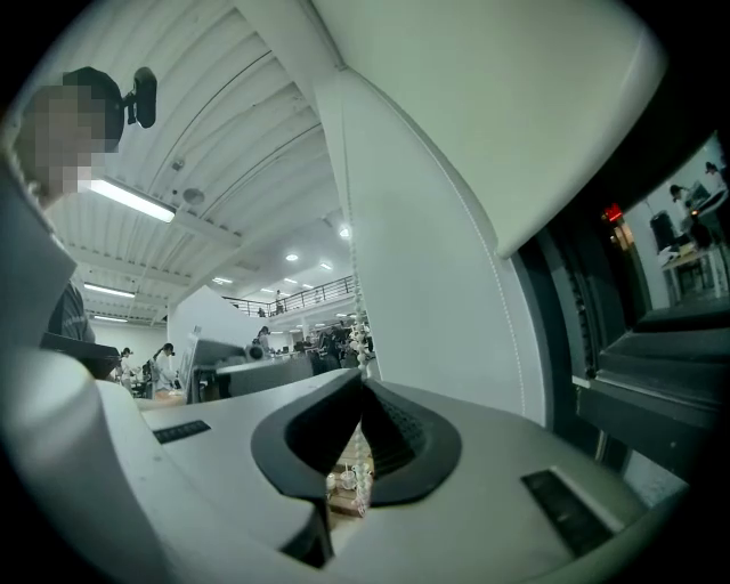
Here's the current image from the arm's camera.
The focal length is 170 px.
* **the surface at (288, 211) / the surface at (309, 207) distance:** 0.9 feet.
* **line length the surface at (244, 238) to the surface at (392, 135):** 7.6 feet.
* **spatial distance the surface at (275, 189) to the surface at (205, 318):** 12.3 feet.
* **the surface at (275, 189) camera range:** 5.0 feet.
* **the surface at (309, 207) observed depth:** 5.7 feet.
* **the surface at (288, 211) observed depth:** 5.9 feet.
